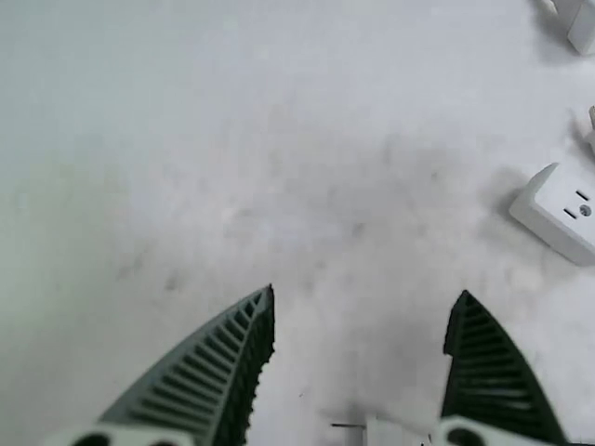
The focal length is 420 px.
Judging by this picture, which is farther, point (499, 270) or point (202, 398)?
point (499, 270)

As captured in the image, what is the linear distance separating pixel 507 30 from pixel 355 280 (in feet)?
0.563

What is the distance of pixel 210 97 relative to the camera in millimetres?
230

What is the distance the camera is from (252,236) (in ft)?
0.656

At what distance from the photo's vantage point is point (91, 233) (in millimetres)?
204

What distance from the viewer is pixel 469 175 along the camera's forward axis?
0.209 meters

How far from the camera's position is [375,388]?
6.90 inches

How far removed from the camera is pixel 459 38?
240 millimetres

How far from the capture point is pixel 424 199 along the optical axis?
20.5 centimetres

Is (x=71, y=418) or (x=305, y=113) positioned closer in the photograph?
(x=71, y=418)

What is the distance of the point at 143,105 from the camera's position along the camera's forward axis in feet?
0.751

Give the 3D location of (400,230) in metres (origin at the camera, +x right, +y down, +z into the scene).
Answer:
(0.052, 0.006, 0.199)

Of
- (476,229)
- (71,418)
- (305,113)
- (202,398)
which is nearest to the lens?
(202,398)

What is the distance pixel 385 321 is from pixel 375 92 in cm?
12.0

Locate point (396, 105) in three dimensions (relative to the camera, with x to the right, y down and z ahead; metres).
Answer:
(0.057, -0.060, 0.224)

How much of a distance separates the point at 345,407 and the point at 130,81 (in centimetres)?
19.8

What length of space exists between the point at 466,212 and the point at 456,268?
2.8 centimetres

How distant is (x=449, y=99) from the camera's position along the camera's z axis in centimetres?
22.5

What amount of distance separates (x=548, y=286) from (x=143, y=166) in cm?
19.9

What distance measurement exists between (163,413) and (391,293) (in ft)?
0.422

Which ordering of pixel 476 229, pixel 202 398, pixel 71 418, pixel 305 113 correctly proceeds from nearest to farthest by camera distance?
pixel 202 398
pixel 71 418
pixel 476 229
pixel 305 113

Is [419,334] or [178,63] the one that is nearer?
[419,334]

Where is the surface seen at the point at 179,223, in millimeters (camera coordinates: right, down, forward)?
(-52, 2, 204)
